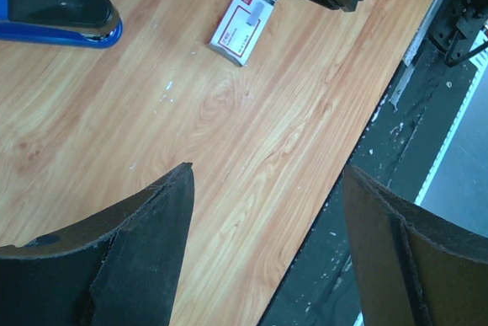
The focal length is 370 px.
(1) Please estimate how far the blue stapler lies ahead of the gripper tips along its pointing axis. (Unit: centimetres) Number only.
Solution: 12.7
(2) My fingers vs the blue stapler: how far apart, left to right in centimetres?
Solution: left by 16.7
